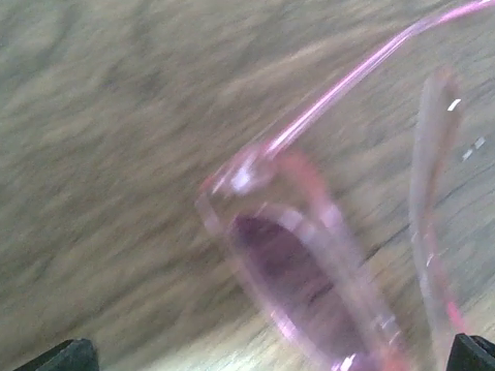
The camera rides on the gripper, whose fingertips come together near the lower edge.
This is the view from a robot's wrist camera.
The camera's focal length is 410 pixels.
Determine the axial distance between the fingertips and the sunglasses at column 298, row 273.
Answer:
0.03 m.
